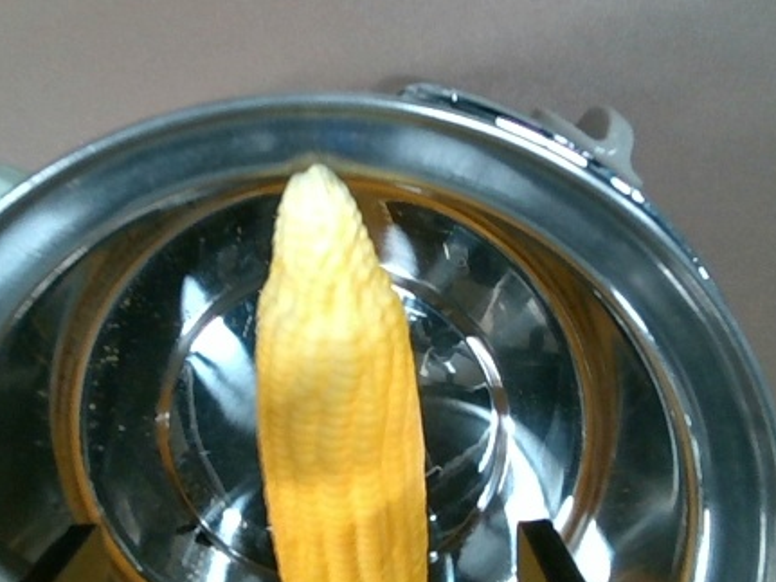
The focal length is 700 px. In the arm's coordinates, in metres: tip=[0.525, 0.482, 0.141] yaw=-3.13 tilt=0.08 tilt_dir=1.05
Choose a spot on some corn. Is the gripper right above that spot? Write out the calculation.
Corn: at (339, 404)
Going straight down, the gripper lands at: (323, 482)
Error right in the image ≈ 0.005 m
Error up in the image ≈ 0.024 m
Image right, in the arm's axes = (cos(yaw), sin(yaw)) = (cos(-3.13), sin(-3.13)) = (-1.000, -0.012)
Image up, in the arm's axes = (-sin(yaw), cos(yaw)) = (0.012, -1.000)
Move = error right * image right + error up * image up = 0.005 * (-1.000, -0.012) + 0.024 * (0.012, -1.000) = (-0.005, -0.024) m
New position = tip + move = (0.525, 0.482) + (-0.005, -0.024) = (0.520, 0.458) m
Length of the move = sqrt((-0.005)^2 + (-0.024)^2) = 0.025 m
Lined up (within 0.02 m)? 0.025 >= 0.02, so no
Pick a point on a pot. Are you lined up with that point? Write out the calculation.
Pot: at (58, 381)
Going straight down, the gripper lands at: (323, 482)
Error right in the image ≈ -0.090 m
Error up in the image ≈ 0.015 m
Image right, in the arm's axes = (cos(yaw), sin(yaw)) = (cos(-3.13), sin(-3.13)) = (-1.000, -0.012)
Image up, in the arm's axes = (-sin(yaw), cos(yaw)) = (0.012, -1.000)
Move = error right * image right + error up * image up = -0.090 * (-1.000, -0.012) + 0.015 * (0.012, -1.000) = (0.090, -0.014) m
New position = tip + move = (0.525, 0.482) + (0.090, -0.014) = (0.615, 0.468) m
Length of the move = sqrt(0.090^2 + (-0.014)^2) = 0.091 m
Lined up (within 0.02 m)? 0.091 >= 0.02, so no
